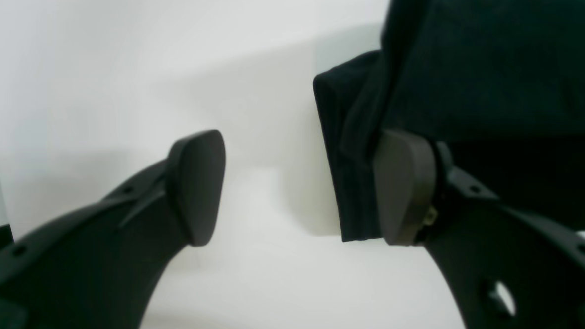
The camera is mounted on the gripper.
camera to point (554, 214) distance pls
In inches, please.
5.6 inches
Depth of point (306, 153) from the viewer (inches)?
7.6 inches
Is it the case that point (62, 296) lies farther from the camera than point (548, 119)?
no
What's the distance to point (497, 309) from the camera position (inches)?
2.4 inches
